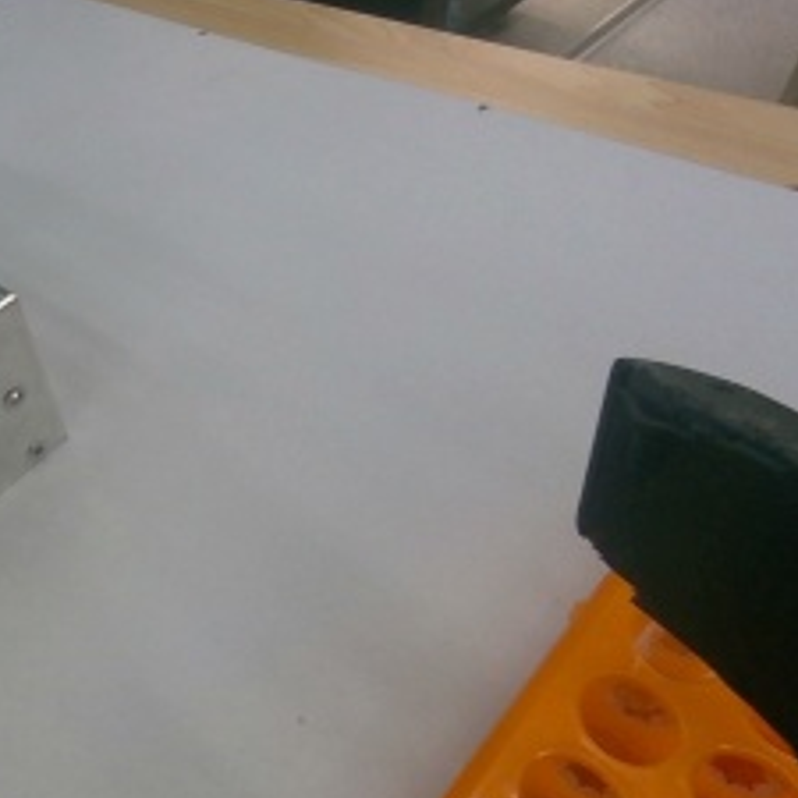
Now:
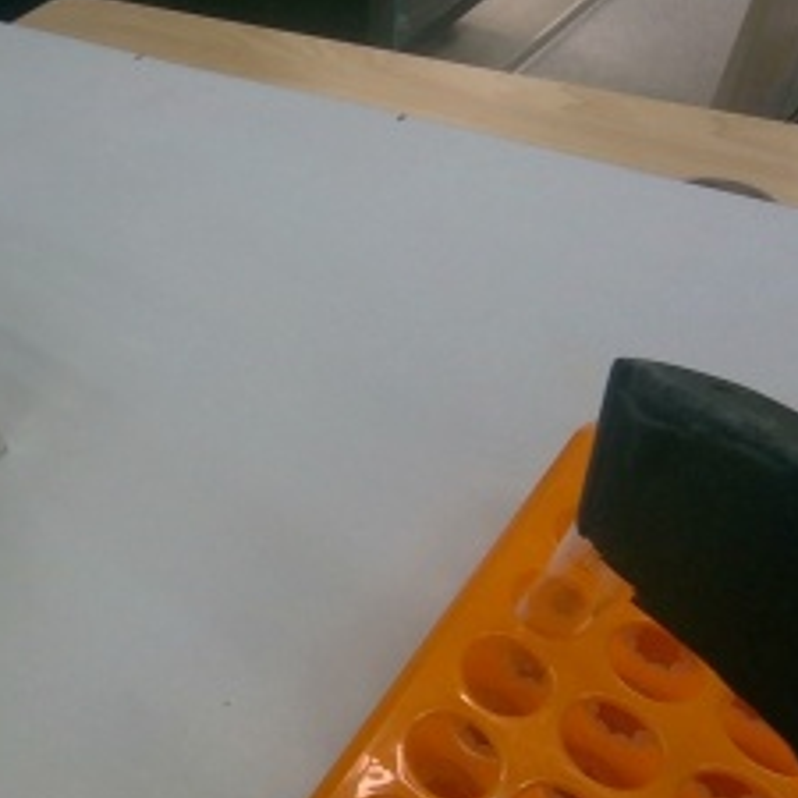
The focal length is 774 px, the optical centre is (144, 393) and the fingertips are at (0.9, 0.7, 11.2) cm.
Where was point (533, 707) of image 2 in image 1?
[658, 756]
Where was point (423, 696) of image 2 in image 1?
[539, 736]
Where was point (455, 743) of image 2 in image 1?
[559, 782]
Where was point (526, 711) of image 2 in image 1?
[650, 759]
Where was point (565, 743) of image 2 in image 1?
[697, 797]
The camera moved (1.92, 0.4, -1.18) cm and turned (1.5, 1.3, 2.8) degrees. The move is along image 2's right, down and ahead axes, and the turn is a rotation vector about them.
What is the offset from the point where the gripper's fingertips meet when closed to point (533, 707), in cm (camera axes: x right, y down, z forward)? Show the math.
Match in image 1: (658, 756)
Lens distortion: small
With the camera's turn undone = (658, 756) rotated by (-1.5, -1.3, -2.8) degrees = (657, 750)
Parallax in x = 657 - 533 = 124 px
Pixels from centre = 657 - 144 = 513 px
Depth = (focal length * move right - pixels from centre * move ahead) / parallax = (774 * 1.92 - 513 * (-1.18)) / 124 = (1486.08 - (-605.34)) / 124 = 2091.42 / 124 = 16.9 cm
Right of the camera = (x - centre x) * depth / focal length = (533 - 144) * 16.9 / 774 = 8.5 cm
Down from the camera = (y - centre y) * depth / focal length = (707 - 393) * 16.9 / 774 = 6.9 cm
Offset = (right, down, depth) - fingertips = (8.5, 6.9, 16.9) - (0.9, 0.7, 11.2) = (7.6, 6.2, 5.7) cm
Between the fingers? no
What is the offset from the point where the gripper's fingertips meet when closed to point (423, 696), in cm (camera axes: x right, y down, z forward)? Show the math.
Match in image 1: (539, 736)
Lens distortion: small
With the camera's turn undone = (539, 736) rotated by (-1.5, -1.3, -2.8) degrees = (538, 737)
Parallax in x = 538 - 423 = 115 px
Pixels from centre = 538 - 144 = 394 px
Depth = (focal length * move right - pixels from centre * move ahead) / parallax = (774 * 1.92 - 394 * (-1.18)) / 115 = (1486.08 - (-464.92)) / 115 = 1951 / 115 = 17.0 cm
Right of the camera = (x - centre x) * depth / focal length = (423 - 144) * 17.0 / 774 = 6.1 cm
Down from the camera = (y - centre y) * depth / focal length = (696 - 393) * 17.0 / 774 = 6.7 cm
Offset = (right, down, depth) - fingertips = (6.1, 6.7, 17.0) - (0.9, 0.7, 11.2) = (5.2, 6.0, 5.8) cm
Between the fingers? no
